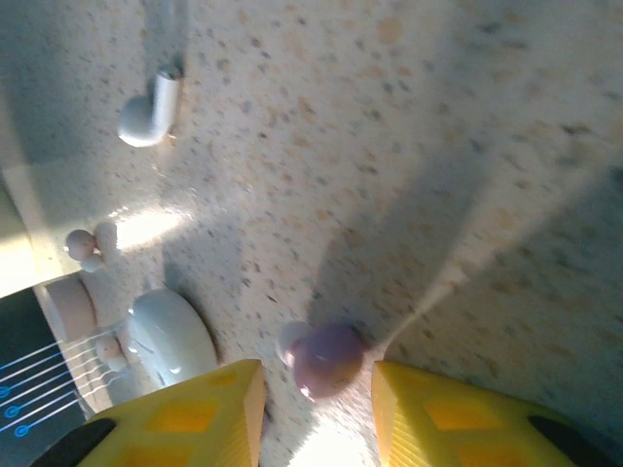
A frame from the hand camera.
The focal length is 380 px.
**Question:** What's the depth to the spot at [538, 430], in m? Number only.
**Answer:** 0.059

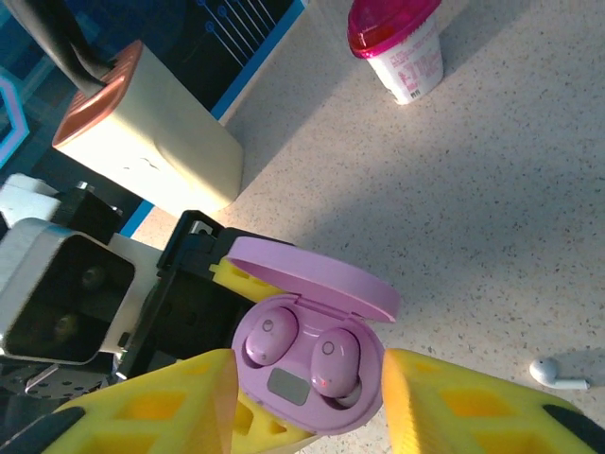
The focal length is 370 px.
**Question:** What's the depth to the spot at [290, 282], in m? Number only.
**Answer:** 0.127

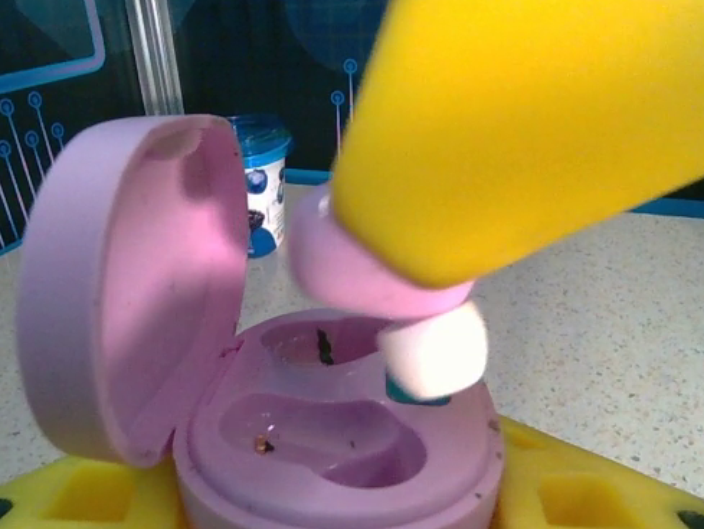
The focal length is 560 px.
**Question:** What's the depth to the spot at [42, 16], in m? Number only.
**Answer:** 0.580

